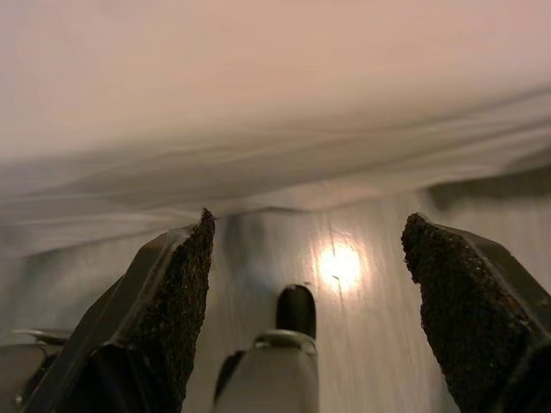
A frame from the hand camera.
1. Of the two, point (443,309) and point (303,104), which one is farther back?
point (303,104)
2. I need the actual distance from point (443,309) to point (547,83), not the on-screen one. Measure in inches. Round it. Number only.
7
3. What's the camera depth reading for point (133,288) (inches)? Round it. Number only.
3
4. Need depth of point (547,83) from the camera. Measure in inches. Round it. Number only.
7
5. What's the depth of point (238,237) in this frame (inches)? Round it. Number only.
26
